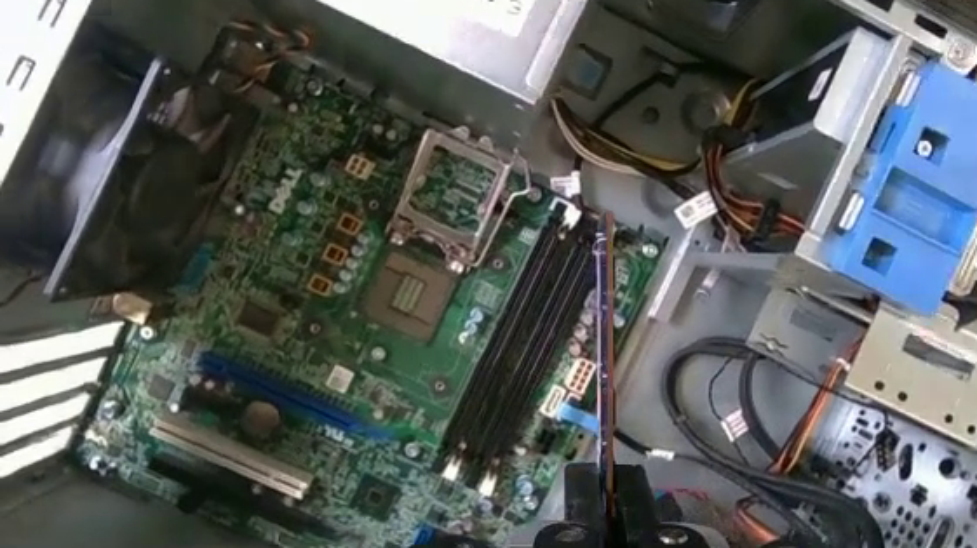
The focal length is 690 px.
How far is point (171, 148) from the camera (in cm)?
26.5
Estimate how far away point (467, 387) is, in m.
0.376
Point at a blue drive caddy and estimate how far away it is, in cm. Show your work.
Pixel: (923, 180)
Edges: (873, 291), (969, 81)
Span in pixels = sqrt((969 - 873)^2 + (291 - 81)^2) = 231 px
Physical span ≈ 8.1 cm
Depth = focal length * physical span / span in pixels = 690 * 8.1 / 231 = 24.2 cm
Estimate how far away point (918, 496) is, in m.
0.331
